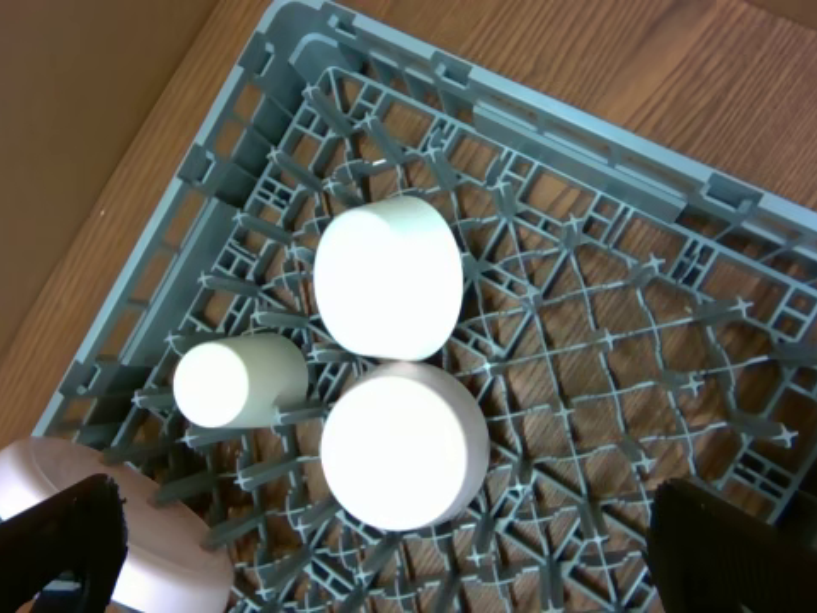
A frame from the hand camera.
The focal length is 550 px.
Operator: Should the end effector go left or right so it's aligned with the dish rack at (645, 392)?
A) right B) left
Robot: A) right
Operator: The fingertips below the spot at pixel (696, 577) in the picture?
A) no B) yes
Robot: A) no
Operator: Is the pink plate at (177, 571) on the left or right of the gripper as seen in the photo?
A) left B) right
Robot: A) left
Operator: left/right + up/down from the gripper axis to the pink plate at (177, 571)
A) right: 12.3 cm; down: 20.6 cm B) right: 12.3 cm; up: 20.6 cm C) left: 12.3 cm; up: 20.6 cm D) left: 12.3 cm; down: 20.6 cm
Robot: D) left: 12.3 cm; down: 20.6 cm
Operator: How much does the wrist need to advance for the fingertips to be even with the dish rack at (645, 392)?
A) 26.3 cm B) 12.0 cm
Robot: A) 26.3 cm
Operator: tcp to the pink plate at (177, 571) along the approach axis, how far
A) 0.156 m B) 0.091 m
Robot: A) 0.156 m
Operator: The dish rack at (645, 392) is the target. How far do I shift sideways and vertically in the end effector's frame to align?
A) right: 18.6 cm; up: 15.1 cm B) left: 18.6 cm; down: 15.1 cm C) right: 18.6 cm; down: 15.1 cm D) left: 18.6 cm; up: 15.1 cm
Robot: C) right: 18.6 cm; down: 15.1 cm
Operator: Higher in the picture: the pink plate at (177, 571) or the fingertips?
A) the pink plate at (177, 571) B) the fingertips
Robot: B) the fingertips
